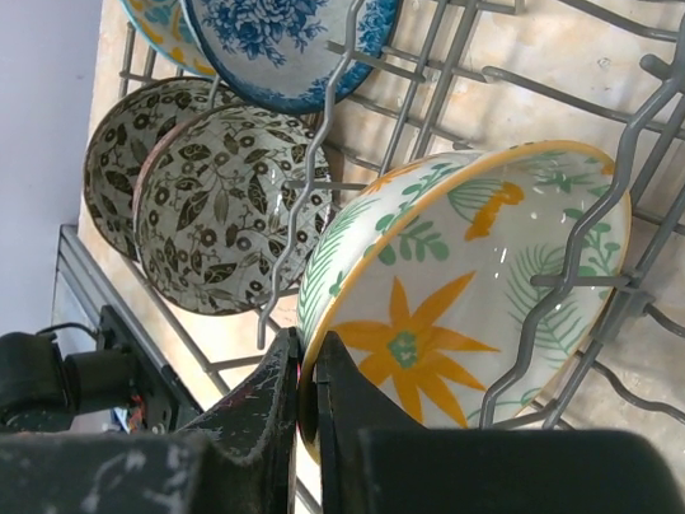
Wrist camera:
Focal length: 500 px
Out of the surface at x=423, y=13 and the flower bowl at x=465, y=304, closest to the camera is the flower bowl at x=465, y=304.
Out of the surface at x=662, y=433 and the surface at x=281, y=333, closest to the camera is the surface at x=281, y=333.
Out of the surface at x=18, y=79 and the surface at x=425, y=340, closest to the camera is the surface at x=425, y=340.
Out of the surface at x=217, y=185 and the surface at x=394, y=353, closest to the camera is the surface at x=394, y=353.
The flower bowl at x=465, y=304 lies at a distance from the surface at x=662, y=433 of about 9 cm.
